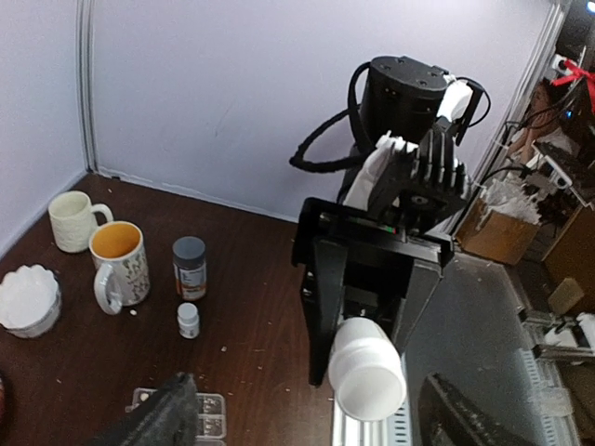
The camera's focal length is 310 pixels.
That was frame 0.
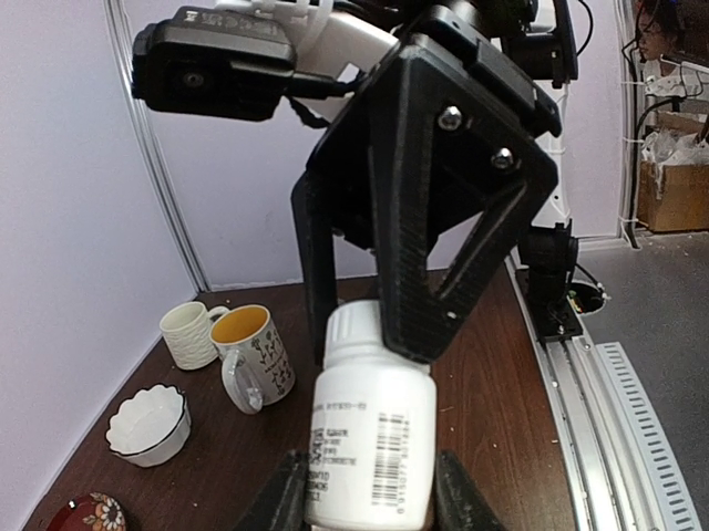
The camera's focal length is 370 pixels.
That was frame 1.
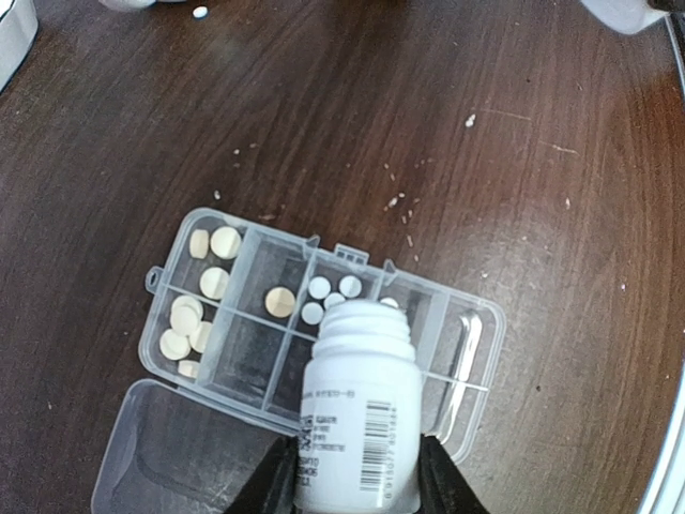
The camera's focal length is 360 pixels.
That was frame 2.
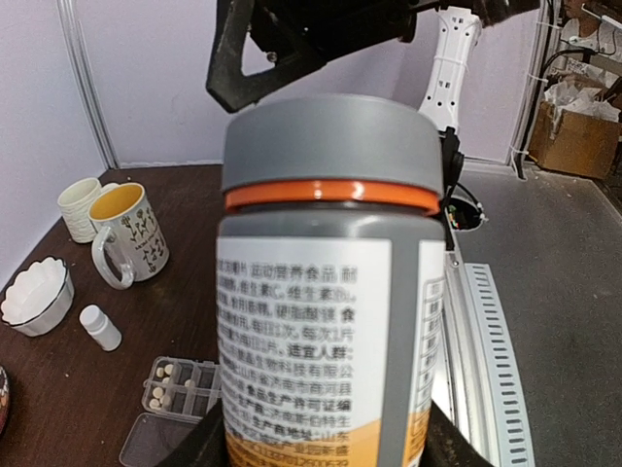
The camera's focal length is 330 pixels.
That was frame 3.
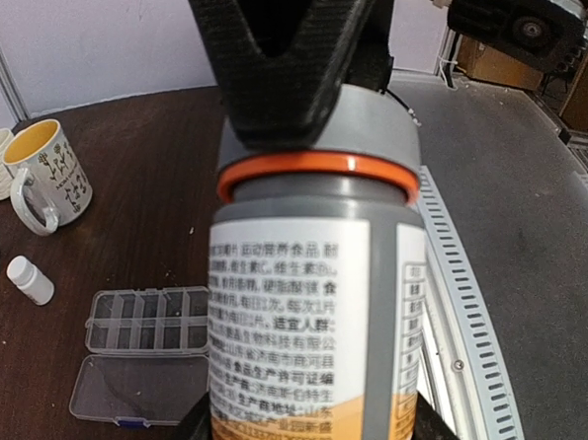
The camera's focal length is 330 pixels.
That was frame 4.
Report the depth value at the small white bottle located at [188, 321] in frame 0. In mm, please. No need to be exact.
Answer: 427
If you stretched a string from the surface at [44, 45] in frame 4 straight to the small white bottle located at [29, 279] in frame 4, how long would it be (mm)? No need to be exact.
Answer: 587
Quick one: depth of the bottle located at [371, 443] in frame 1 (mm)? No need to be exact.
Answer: 75
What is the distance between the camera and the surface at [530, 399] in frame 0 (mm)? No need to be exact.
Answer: 479
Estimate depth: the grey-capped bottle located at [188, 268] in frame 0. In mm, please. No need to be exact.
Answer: 456
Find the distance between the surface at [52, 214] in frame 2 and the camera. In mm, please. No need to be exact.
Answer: 137
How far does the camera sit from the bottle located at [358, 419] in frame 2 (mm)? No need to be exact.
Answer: 77
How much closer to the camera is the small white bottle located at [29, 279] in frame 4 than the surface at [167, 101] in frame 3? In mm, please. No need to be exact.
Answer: 381
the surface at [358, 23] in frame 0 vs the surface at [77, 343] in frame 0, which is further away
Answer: surface at [358, 23] in frame 0
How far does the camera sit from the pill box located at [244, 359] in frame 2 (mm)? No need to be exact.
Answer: 131
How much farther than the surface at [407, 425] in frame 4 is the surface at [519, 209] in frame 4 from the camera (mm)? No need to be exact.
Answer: 334
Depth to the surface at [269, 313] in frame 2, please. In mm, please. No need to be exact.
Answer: 135
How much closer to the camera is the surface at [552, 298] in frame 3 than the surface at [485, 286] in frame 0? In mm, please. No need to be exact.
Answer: 357
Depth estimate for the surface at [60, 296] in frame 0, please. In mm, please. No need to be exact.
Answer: 413
